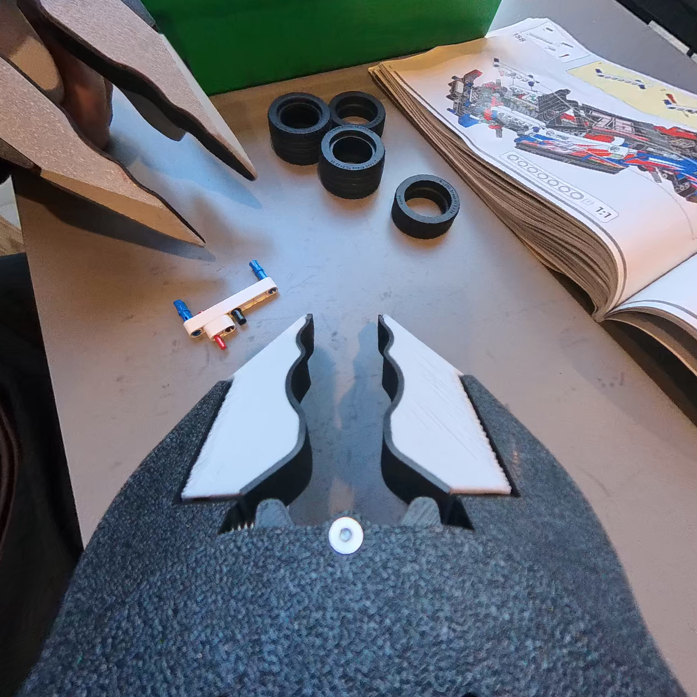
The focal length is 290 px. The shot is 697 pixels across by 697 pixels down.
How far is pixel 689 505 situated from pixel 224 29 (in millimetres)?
394

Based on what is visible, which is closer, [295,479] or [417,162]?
[295,479]

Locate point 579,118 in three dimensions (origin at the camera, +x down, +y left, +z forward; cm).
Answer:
(-17.0, -17.1, 21.6)

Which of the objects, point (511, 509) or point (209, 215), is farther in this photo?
point (209, 215)

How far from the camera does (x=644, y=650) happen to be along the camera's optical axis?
43 millimetres

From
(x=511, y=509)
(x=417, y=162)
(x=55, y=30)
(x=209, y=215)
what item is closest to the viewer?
(x=511, y=509)

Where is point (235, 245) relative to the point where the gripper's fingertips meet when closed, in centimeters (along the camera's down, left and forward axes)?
(-5.1, 7.1, 3.3)

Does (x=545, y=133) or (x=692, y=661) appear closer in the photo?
(x=692, y=661)

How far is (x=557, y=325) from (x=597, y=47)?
31.0cm

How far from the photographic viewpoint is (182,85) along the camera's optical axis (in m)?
0.14

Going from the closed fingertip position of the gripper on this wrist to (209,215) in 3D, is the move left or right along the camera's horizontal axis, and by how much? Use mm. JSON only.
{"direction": "left", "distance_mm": 91}

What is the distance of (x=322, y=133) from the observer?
0.20 meters

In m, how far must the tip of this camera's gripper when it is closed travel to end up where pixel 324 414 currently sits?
0.05

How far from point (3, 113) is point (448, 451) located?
0.657 feet

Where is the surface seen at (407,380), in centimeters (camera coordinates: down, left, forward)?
(1.0, -1.9, 9.4)

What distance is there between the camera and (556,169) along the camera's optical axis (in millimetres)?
186

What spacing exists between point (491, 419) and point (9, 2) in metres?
0.24

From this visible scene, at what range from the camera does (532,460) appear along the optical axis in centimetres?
7.0

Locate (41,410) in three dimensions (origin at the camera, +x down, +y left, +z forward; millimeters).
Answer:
(49, 244, 232)

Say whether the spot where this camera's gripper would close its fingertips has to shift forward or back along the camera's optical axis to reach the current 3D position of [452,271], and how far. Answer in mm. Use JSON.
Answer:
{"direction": "forward", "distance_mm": 35}

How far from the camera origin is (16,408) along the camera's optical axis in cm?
22.5

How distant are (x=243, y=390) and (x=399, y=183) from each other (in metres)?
0.19

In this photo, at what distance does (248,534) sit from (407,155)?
9.95 inches

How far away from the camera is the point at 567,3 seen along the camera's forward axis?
0.996 ft

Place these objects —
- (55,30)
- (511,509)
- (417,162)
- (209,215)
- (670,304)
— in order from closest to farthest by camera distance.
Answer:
(511,509) < (55,30) < (670,304) < (209,215) < (417,162)

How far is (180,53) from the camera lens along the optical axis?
200 mm

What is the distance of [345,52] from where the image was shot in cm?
23.8
